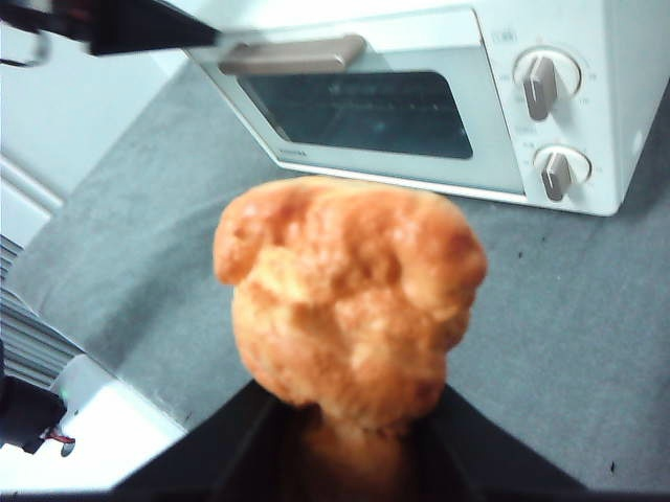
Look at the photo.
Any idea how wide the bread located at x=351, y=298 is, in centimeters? roughly 4.7 centimeters
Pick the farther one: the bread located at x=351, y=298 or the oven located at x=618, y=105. the oven
